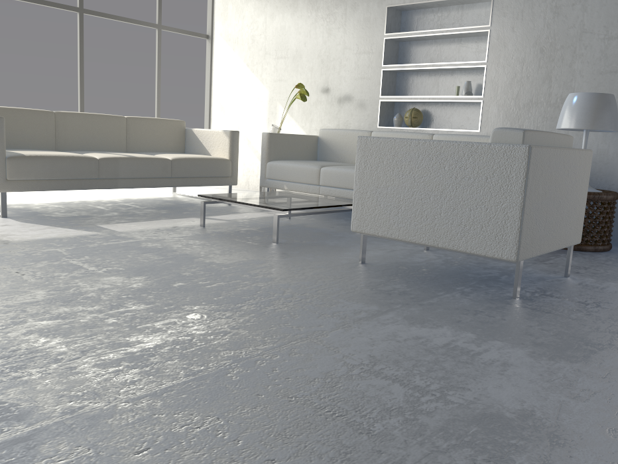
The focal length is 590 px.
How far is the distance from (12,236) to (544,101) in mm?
3422

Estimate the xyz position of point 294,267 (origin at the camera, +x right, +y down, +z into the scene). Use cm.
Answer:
(-6, 16, 263)

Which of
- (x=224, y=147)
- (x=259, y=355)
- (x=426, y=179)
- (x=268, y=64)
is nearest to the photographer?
(x=259, y=355)

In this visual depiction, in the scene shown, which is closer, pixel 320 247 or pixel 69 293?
pixel 69 293

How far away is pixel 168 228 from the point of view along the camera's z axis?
348cm

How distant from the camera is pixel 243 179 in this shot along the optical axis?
6.18 meters

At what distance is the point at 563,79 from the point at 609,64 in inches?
11.3

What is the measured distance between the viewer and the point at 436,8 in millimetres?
4770

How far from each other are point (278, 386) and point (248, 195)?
244cm

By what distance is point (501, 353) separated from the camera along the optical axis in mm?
1669

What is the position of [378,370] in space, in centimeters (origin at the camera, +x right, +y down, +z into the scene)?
(18, 35, 149)

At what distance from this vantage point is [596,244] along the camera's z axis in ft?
11.4

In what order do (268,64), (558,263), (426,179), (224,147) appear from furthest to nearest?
(268,64) → (224,147) → (558,263) → (426,179)

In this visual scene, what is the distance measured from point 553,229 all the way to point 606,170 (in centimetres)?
171

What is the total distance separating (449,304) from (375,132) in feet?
9.16

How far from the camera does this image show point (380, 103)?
496cm

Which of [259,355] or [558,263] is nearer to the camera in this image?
[259,355]

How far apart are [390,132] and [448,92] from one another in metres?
0.61

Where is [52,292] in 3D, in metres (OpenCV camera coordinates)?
(-0.88, 0.21, 2.03)

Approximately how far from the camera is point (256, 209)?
4560 mm

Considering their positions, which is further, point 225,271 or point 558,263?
point 558,263

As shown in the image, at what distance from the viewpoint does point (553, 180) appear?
2348 mm

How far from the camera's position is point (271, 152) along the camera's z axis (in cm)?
475
